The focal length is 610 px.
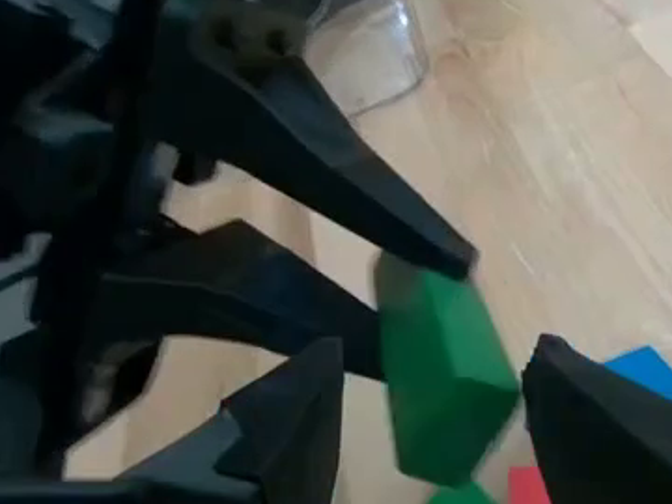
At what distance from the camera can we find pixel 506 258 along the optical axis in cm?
31.8

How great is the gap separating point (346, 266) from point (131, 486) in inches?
13.28

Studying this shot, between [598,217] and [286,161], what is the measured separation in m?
0.23

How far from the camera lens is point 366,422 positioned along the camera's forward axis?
0.987 ft

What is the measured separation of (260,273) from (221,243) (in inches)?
0.65

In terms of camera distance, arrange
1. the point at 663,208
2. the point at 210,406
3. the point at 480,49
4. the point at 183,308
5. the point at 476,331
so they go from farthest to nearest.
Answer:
1. the point at 480,49
2. the point at 210,406
3. the point at 663,208
4. the point at 183,308
5. the point at 476,331

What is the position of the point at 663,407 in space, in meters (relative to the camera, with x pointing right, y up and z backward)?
(0.041, -0.020, -0.073)

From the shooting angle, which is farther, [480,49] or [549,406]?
[480,49]

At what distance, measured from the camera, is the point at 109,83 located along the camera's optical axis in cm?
13.8

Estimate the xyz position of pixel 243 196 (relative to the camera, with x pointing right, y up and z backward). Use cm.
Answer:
(-6.9, 4.2, -46.7)

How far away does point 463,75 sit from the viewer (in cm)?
42.7

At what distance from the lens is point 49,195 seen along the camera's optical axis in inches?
5.38

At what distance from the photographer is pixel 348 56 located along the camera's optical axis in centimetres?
50.3

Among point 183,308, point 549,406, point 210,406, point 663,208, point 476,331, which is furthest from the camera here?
point 210,406

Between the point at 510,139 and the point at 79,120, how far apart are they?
0.29 meters

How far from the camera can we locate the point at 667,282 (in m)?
0.27

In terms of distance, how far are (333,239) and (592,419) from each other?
1.047ft

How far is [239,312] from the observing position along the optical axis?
0.15 m

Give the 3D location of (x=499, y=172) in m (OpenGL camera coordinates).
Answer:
(0.098, 0.048, -0.356)

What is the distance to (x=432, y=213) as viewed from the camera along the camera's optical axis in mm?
143

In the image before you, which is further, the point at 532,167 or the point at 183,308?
the point at 532,167

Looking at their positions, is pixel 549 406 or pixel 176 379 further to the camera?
pixel 176 379

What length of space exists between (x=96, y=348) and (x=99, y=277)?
1.9 cm
